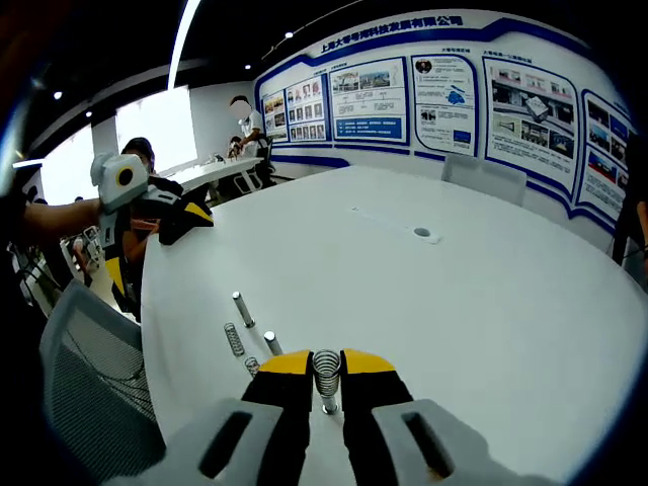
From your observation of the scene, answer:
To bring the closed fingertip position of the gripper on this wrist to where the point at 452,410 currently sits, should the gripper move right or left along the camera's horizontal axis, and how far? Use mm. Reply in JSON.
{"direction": "right", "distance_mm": 125}

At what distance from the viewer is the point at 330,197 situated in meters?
0.701

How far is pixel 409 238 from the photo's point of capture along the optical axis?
445 millimetres

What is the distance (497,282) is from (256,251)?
48.7 cm

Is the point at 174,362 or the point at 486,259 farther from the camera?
the point at 486,259

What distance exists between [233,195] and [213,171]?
1.870 ft

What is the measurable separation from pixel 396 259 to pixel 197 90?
492.3cm

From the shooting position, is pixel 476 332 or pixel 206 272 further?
pixel 206 272

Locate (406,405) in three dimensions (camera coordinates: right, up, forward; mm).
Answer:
(25, -50, 52)

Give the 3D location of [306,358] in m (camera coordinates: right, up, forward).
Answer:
(-0.010, -0.050, 0.090)

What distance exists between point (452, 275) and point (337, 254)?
0.218 m

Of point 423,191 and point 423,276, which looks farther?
point 423,191

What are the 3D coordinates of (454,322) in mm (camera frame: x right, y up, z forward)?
(174, -99, 246)

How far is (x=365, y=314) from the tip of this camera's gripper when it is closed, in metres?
0.165

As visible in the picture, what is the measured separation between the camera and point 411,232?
0.467 meters

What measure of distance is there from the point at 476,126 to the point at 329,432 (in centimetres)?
219.5

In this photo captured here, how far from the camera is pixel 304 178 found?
97.3cm

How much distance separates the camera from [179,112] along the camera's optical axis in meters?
2.796

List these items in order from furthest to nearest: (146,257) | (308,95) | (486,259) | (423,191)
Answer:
(308,95) → (423,191) → (146,257) → (486,259)

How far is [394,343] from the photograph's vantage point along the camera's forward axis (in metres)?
0.235

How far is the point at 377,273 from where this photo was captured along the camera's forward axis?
353 millimetres

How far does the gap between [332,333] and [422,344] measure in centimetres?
11.6

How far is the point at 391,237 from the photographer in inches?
17.86

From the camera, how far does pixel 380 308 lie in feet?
0.942

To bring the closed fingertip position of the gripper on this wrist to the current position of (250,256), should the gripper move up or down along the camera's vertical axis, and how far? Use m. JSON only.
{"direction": "up", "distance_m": 0.050}

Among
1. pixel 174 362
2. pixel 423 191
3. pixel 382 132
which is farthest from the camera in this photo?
pixel 382 132

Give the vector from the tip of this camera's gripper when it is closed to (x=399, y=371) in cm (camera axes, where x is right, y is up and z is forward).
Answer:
(7.6, -7.3, 7.7)
